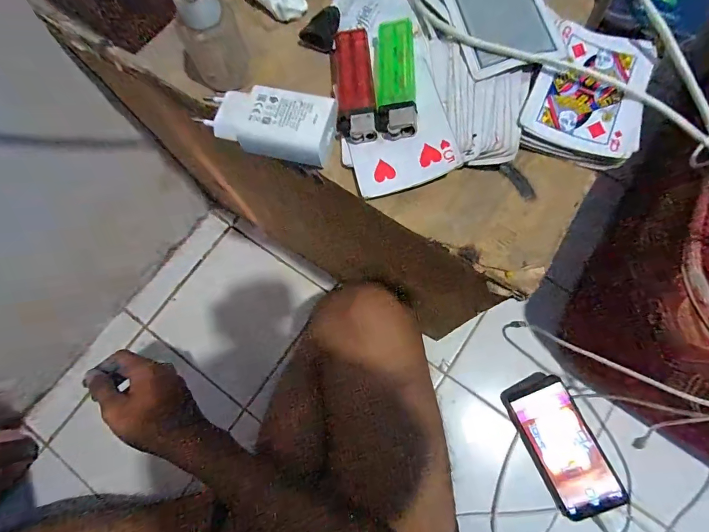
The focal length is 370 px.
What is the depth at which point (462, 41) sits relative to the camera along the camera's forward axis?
0.238m

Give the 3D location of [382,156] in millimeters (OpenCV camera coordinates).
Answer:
(18, -68, 229)

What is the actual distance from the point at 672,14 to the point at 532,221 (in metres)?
0.161

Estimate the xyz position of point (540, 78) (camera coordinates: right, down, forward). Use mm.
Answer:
(115, -115, 228)

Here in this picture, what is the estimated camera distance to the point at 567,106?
22.4cm

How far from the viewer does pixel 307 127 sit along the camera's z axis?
0.221 meters

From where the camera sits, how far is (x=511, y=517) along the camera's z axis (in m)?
0.459

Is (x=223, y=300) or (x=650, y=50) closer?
(x=650, y=50)

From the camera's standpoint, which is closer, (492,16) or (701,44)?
(492,16)

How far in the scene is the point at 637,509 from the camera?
45.0 cm

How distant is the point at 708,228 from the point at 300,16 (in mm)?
394

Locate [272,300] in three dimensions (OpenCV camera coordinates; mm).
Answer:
(-125, 53, 571)

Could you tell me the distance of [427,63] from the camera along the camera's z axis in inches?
9.40

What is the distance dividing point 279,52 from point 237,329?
39.9 centimetres

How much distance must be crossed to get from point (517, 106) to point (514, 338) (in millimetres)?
379

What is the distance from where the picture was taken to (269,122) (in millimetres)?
223

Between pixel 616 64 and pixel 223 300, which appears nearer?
pixel 616 64

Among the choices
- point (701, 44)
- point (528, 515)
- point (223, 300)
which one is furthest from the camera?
point (223, 300)

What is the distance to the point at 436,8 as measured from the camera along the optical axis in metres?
0.248

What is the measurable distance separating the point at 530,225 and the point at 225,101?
200mm

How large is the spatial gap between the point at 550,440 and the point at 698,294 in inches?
9.99

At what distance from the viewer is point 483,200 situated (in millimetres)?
224

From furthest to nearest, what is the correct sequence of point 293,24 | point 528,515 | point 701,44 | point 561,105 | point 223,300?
point 223,300 → point 528,515 → point 701,44 → point 293,24 → point 561,105
